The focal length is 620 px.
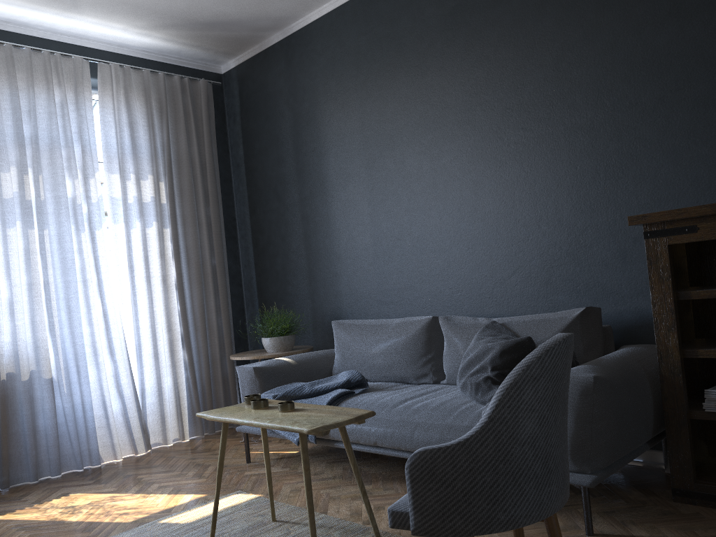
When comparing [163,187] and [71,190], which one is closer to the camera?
[71,190]

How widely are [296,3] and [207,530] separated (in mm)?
3409

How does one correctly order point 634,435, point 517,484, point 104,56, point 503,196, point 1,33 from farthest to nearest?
point 104,56 → point 1,33 → point 503,196 → point 634,435 → point 517,484

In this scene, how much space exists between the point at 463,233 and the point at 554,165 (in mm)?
672

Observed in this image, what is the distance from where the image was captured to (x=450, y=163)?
12.1 ft

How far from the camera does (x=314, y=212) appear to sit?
4588 millimetres

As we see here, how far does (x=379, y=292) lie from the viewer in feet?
13.7

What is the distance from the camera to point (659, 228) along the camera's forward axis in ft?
8.15

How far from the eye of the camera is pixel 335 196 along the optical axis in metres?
4.42

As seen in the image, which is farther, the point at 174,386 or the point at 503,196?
the point at 174,386

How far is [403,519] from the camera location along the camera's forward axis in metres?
1.61

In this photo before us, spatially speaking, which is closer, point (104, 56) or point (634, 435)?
point (634, 435)

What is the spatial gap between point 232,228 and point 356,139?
1.57 metres

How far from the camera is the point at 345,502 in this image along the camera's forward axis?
290 cm

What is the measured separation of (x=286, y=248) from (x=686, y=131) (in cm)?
293

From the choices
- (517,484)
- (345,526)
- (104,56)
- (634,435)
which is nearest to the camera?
(517,484)

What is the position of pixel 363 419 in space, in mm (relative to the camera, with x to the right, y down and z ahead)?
(21, 497, 2180)

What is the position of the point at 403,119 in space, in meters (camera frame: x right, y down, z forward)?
(0.29, -1.01, 3.94)

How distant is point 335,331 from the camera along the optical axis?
3991 mm

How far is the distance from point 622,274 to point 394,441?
1.37 m

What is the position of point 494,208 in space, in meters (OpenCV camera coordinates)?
(0.77, -0.39, 3.50)

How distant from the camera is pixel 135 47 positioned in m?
4.75

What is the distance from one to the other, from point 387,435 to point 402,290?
1341 millimetres
